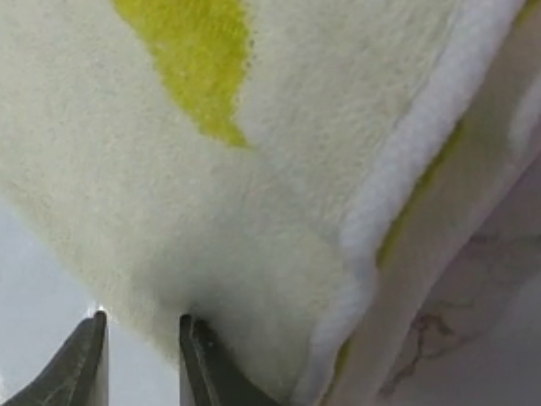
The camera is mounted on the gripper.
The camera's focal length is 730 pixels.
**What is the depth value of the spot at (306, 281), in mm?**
I'd say 116mm.

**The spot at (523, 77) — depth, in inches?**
Approximately 3.5in.

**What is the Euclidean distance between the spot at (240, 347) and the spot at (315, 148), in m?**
Around 0.045m.

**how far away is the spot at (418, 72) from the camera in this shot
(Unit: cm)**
Depth: 9.2cm.

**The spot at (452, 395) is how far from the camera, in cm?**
The depth is 11.9cm.

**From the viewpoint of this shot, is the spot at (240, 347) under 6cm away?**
No

